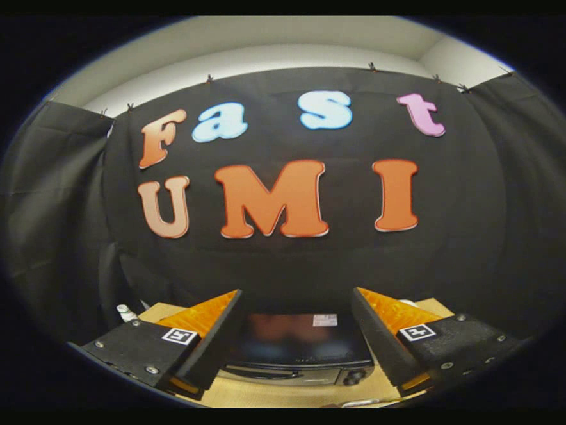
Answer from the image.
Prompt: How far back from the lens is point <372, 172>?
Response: I'd estimate 63.7 centimetres.

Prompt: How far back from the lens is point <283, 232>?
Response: I'd estimate 69.2 centimetres.

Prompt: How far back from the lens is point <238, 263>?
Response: I'd estimate 73.4 centimetres.

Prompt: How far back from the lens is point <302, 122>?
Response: I'd estimate 67.2 centimetres.

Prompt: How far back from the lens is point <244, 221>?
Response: I'd estimate 71.4 centimetres.

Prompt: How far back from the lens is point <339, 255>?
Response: I'd estimate 66.4 centimetres.

